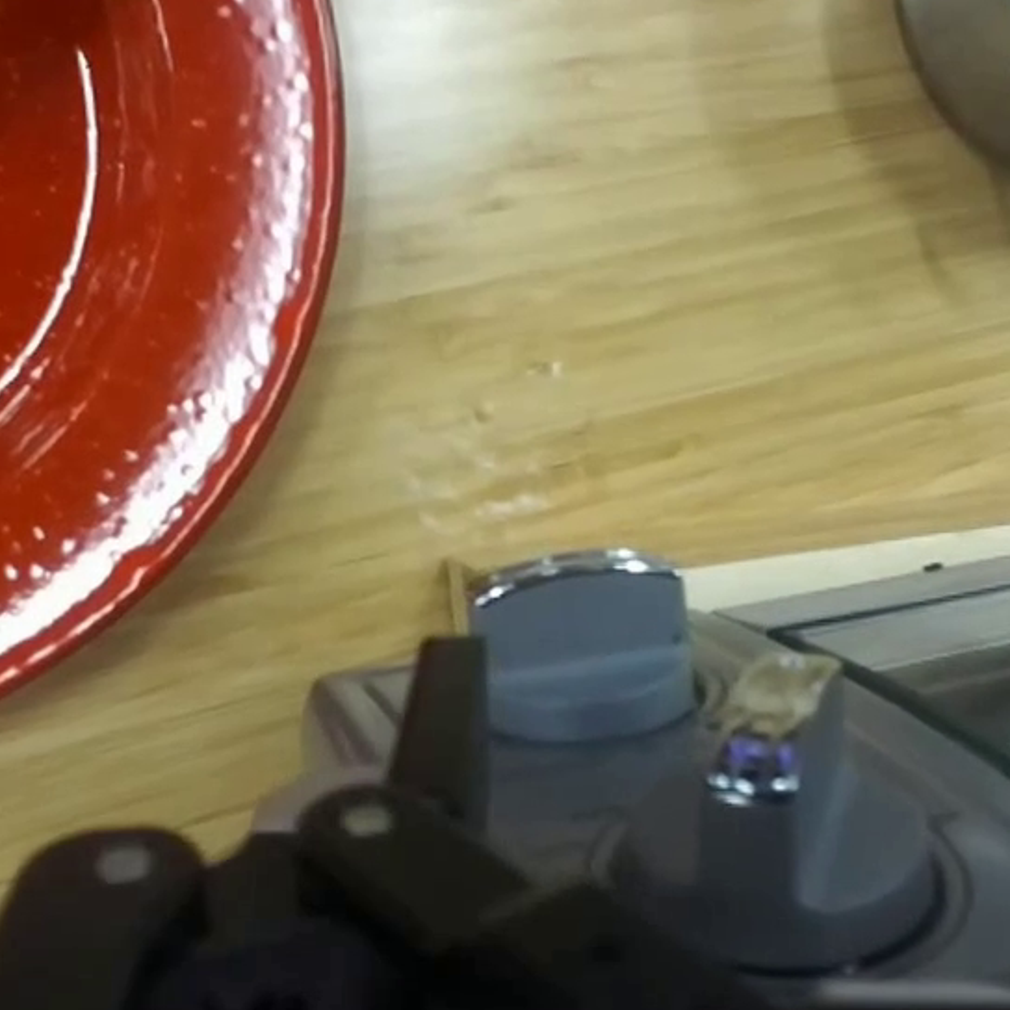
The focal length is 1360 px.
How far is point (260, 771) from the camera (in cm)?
30.2
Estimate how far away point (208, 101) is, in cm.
27.2
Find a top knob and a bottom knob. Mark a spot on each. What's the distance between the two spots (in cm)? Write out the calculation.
Top knob: pixel (789, 836), depth: about 14.0 cm
Bottom knob: pixel (585, 650), depth: about 20.0 cm
Gap in the image plane: about 2.6 cm
Depth gap = 20.0 - 14.0 = 6.0 cm
Straight-line distance = sqrt(gap in the image plane^2 + depth gap^2) = sqrt(2.6^2 + 6.0^2) = 6.5 cm
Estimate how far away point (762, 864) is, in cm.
14.0
